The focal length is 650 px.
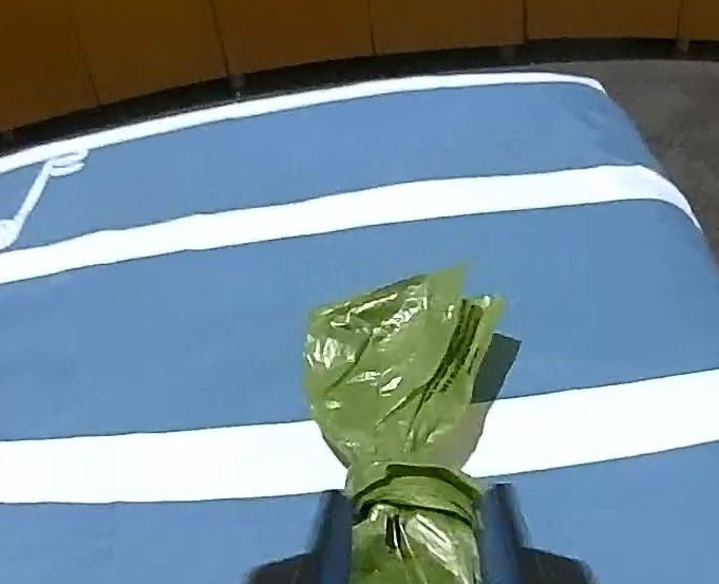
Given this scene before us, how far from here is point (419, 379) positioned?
0.184 m

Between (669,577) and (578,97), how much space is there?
0.944ft

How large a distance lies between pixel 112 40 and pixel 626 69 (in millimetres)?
1310

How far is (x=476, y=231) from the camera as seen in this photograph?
26.9 centimetres

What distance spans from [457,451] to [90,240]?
0.222 m

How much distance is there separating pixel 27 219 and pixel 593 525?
33.6 centimetres

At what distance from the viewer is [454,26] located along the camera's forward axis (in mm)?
1490

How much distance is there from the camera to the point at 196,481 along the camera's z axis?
19.5 centimetres

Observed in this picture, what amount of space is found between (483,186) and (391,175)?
46 mm

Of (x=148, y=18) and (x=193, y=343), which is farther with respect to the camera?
(x=148, y=18)

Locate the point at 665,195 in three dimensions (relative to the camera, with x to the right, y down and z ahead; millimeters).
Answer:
(139, -46, 274)

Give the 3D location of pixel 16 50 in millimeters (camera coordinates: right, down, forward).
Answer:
(-926, -657, 1484)

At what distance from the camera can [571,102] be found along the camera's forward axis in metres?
0.350

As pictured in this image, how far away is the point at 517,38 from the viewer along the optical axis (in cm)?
150.1

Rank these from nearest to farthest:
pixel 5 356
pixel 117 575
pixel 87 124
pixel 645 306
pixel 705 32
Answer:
1. pixel 117 575
2. pixel 645 306
3. pixel 5 356
4. pixel 705 32
5. pixel 87 124

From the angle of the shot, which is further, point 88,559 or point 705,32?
point 705,32

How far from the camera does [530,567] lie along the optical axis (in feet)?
0.287

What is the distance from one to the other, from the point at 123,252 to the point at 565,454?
0.221 meters

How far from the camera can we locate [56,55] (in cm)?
150.7

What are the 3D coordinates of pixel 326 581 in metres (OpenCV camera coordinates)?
(-0.005, 0.042, 0.088)

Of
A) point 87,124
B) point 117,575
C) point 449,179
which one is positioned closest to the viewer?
point 117,575

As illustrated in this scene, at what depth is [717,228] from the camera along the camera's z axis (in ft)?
3.292
